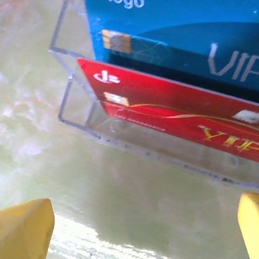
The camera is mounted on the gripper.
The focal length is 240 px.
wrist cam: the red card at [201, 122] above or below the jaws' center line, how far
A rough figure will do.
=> 3 centimetres up
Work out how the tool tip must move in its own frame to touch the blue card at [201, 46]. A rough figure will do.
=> 2 centimetres right; 6 centimetres up; 0 centimetres forward
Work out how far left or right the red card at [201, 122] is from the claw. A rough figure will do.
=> 2 centimetres right
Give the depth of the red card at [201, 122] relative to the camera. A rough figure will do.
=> 10 centimetres
